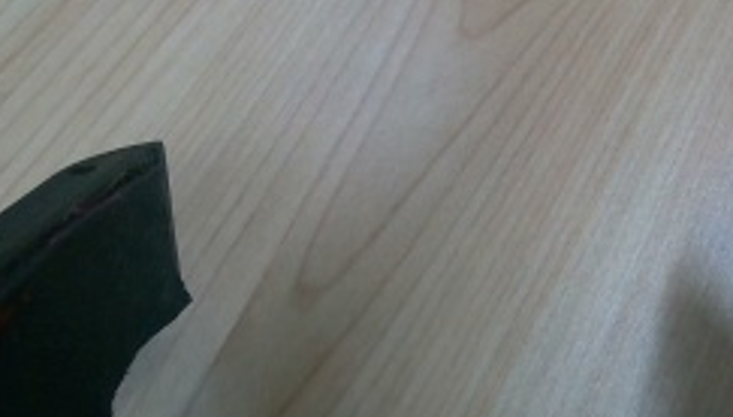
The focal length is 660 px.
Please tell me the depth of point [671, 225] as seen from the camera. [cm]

11.0 cm

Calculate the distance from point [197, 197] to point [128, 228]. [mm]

42 mm

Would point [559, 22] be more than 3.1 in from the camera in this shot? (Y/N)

Y

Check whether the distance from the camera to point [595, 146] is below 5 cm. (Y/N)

N

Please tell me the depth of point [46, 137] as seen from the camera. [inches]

5.1 in

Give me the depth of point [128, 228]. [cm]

8.1 cm

